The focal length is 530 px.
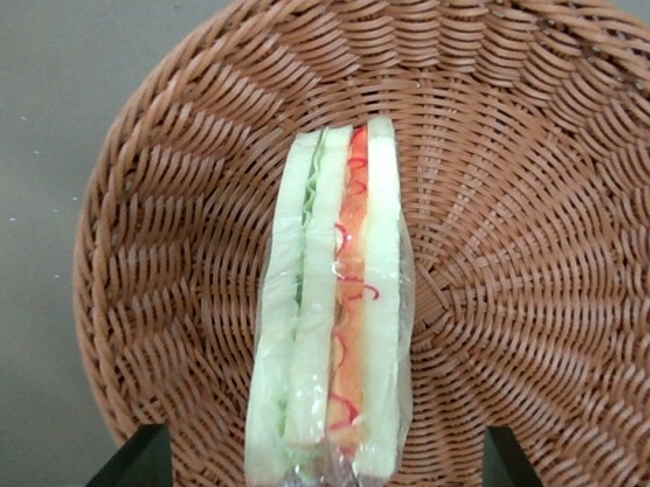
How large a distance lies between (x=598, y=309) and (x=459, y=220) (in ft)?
0.276

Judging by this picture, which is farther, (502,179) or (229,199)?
(229,199)

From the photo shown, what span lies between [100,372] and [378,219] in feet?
0.481

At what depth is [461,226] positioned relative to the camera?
9.96 inches

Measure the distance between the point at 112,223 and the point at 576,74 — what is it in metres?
0.205

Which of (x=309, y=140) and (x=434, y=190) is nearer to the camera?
(x=309, y=140)

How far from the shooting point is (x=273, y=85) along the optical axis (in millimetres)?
242

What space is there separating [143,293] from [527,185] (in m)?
0.189

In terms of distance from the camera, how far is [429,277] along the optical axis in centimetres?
25.8

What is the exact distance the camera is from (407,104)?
0.250 meters

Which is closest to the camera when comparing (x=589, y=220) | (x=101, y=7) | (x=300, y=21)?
(x=300, y=21)

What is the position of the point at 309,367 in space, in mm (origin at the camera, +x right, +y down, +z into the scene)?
(-5, 40, 170)

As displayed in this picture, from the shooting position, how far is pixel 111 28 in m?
0.272

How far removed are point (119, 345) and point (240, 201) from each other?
87 mm

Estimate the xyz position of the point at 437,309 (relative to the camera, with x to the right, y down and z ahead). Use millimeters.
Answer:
(57, 33, 262)

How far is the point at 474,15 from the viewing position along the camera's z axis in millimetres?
211

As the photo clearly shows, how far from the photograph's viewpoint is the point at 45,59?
0.913ft

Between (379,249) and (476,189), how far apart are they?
84 millimetres

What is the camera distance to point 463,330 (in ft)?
0.862

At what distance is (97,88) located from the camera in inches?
10.94

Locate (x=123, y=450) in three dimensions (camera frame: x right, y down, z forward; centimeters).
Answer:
(-4.9, 5.1, 13.3)

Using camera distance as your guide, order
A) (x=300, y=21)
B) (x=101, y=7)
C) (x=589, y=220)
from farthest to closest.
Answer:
(x=101, y=7)
(x=589, y=220)
(x=300, y=21)
